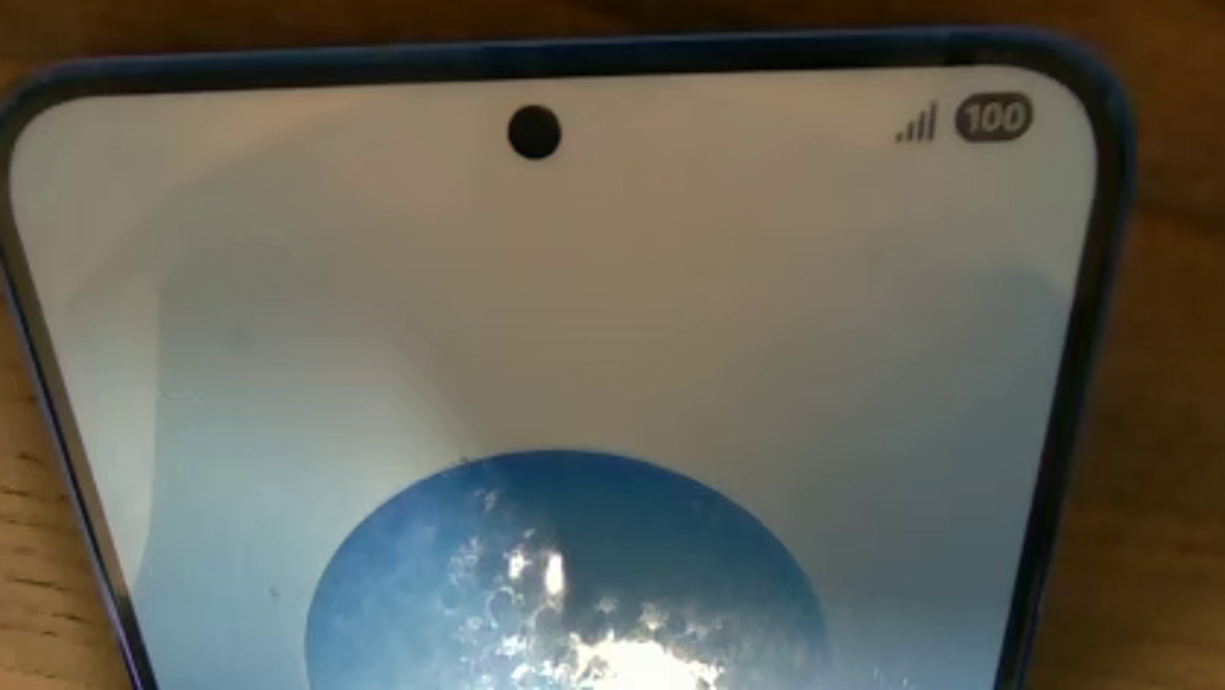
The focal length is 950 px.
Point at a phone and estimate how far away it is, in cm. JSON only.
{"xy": [559, 343], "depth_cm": 6.6}
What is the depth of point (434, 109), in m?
0.06
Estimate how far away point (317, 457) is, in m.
0.07
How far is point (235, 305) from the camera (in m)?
0.07
